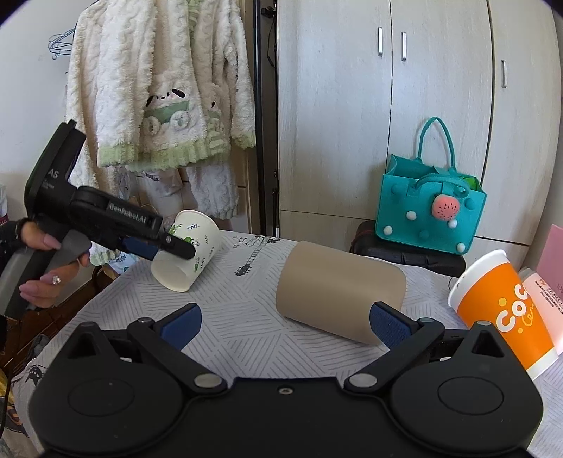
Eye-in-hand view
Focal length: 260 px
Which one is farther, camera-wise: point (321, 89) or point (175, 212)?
point (175, 212)

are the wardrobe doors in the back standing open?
no, they're closed

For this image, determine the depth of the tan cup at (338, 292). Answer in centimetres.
20.6

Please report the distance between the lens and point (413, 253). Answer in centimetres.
66.7

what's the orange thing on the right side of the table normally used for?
holding drinks

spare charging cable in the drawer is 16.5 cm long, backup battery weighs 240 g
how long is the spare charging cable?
16.5 cm

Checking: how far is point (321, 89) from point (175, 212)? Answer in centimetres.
91.8

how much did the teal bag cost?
Can't tell the price of the bag from a photo.

